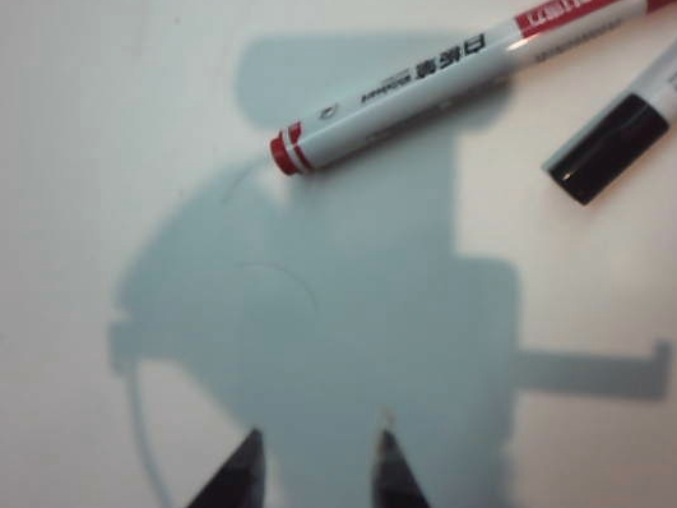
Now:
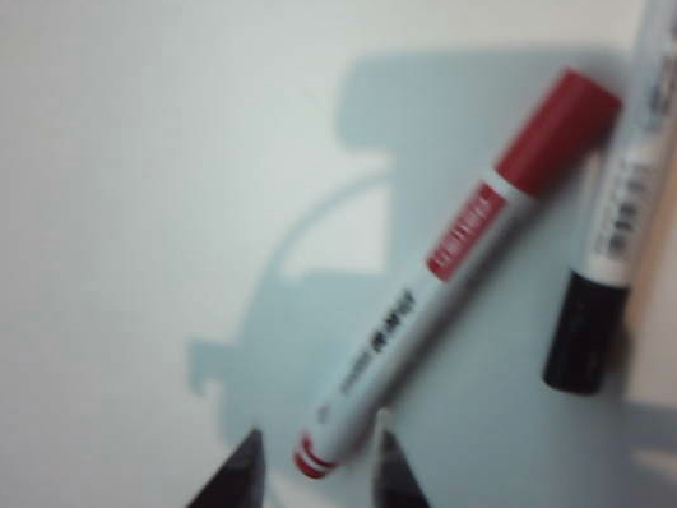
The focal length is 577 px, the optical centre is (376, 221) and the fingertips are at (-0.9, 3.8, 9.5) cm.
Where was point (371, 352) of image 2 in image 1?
[414, 77]
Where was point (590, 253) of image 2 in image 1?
[662, 80]
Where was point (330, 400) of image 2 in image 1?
[342, 102]
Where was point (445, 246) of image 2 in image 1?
[545, 10]
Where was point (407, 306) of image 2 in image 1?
[475, 48]
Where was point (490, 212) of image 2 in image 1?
out of view
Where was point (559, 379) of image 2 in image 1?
[564, 178]
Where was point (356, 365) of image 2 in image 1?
[391, 84]
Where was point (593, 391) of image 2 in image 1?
[587, 201]
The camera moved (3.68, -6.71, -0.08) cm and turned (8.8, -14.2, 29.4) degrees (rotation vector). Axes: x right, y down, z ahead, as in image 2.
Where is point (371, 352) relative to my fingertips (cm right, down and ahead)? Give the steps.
Same point in image 1: (414, 77)
Lens distortion: small
With the camera's turn undone = (414, 77) rotated by (-8.8, 14.2, -29.4) degrees = (498, 126)
Disparity in y = 126 - 352 = -226 px
Pixels from centre = 126 - 221 = -95 px
Depth = (focal length · move down - pixels from centre · move ahead) / disparity = (577 · (-6.71) - (-95) · (-0.08)) / (-226) = (-3871.67 - 7.6) / (-226) = -3879.27 / (-226) = 17.2 cm
Right of the camera = (x - centre x) · depth / focal length = (371 - 376) · 17.2 / 577 = -0.1 cm
Down from the camera = (y - centre y) · depth / focal length = (352 - 221) · 17.2 / 577 = 3.9 cm
Offset = (right, down, depth) - fingertips = (-0.1, 3.9, 17.2) - (-0.9, 3.8, 9.5) = (0.8, 0.1, 7.7) cm
Would the fingertips close on that exact spot? no
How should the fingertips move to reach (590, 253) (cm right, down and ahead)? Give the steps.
Same point in image 1: (662, 80)
Lens distortion: small
With the camera's turn undone = (662, 80) rotated by (-8.8, 14.2, -29.4) degrees = (740, -17)
Disparity in y = -17 - 253 = -270 px
Pixels from centre = -17 - 221 = -238 px
Depth = (focal length · move down - pixels from centre · move ahead) / disparity = (577 · (-6.71) - (-238) · (-0.08)) / (-270) = (-3871.67 - 19.04) / (-270) = -3890.71 / (-270) = 14.4 cm
Right of the camera = (x - centre x) · depth / focal length = (590 - 376) · 14.4 / 577 = 5.3 cm
Down from the camera = (y - centre y) · depth / focal length = (253 - 221) · 14.4 / 577 = 0.8 cm
Offset = (right, down, depth) - fingertips = (5.3, 0.8, 14.4) - (-0.9, 3.8, 9.5) = (6.2, -3.0, 4.9) cm
Would the fingertips close on that exact spot? no
